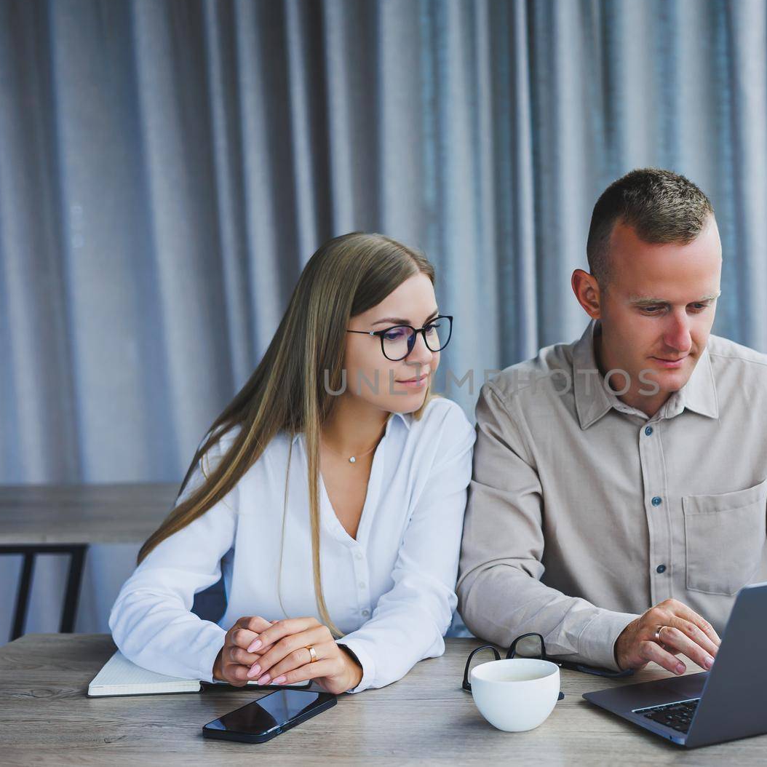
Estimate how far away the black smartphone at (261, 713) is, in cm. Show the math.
Edge pixels: (202, 734), (336, 697)
Real size across the view ≈ 15.8 cm
Apparent size = √((336 - 202)² + (734 - 697)²) = 139 px
Focal length ≈ 940 px
Depth = focal length × real size / apparent size = 940 × 15.8 / 139 = 106.8 cm
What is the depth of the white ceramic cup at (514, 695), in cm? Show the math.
Edge pixels: (470, 692), (559, 692)
Real size across the view ≈ 9.5 cm
Apparent size = 559 - 470 = 89 px
Depth = focal length × real size / apparent size = 940 × 9.5 / 89 = 100.3 cm
